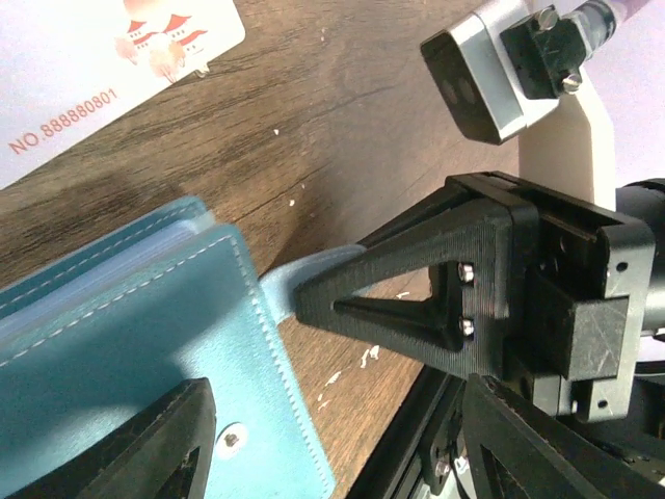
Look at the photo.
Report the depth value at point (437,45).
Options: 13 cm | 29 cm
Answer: 13 cm
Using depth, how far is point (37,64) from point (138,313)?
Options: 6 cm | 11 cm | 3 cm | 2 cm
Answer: 6 cm
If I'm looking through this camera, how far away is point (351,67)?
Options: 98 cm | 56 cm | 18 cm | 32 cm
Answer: 18 cm
